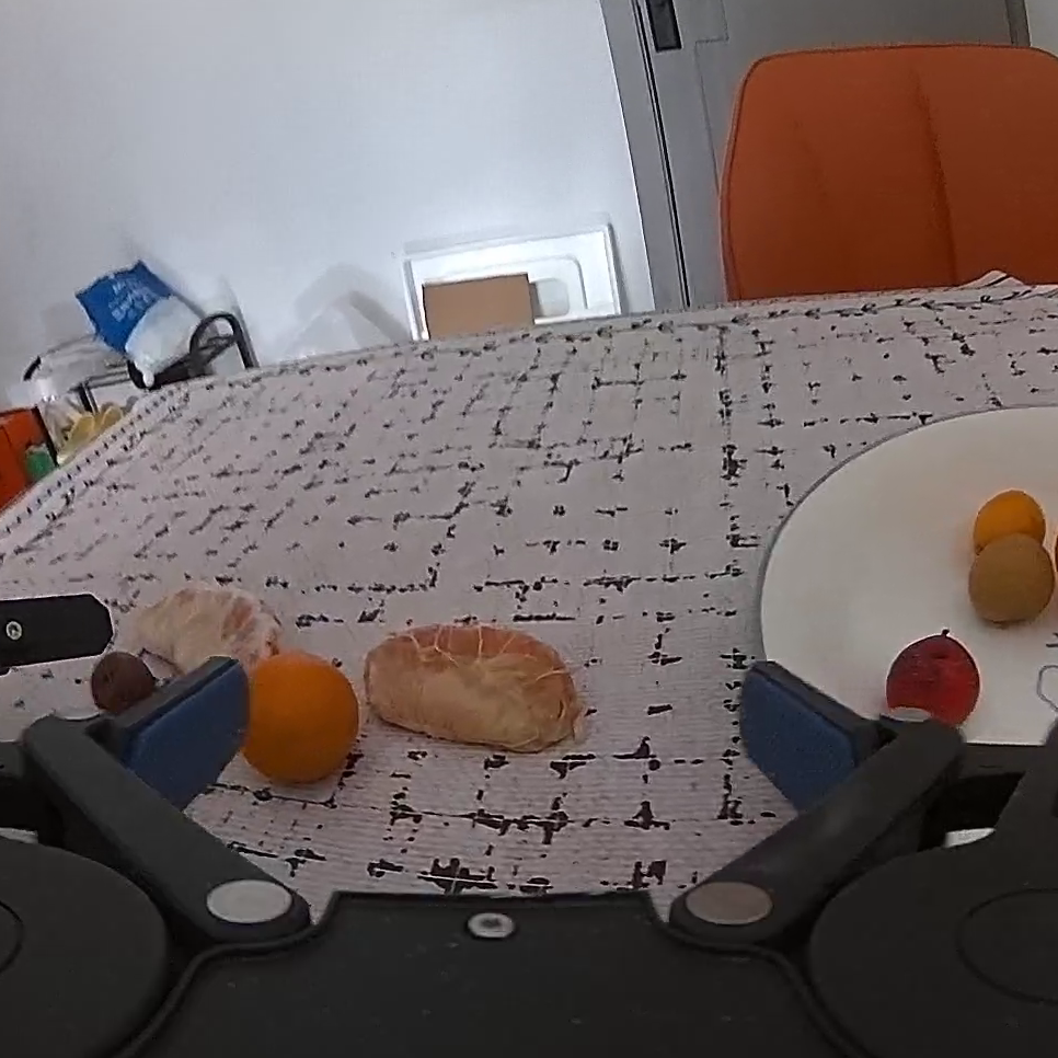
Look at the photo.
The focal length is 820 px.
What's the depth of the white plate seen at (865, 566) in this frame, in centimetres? 21.9 centimetres.
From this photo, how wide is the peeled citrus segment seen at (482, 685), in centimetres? 3.4 centimetres.
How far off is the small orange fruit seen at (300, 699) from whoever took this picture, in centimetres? 21.5 centimetres.
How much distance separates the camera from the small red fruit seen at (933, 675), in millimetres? 174 millimetres.
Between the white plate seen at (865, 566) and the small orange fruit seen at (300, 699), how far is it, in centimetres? 16.5 centimetres.
